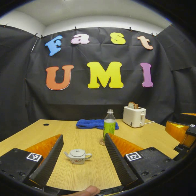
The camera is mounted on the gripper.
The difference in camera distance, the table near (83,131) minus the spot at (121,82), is -0.232 m.
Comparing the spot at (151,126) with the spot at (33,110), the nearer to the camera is the spot at (151,126).
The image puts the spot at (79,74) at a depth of 0.797 m.
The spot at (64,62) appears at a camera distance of 0.797 m.
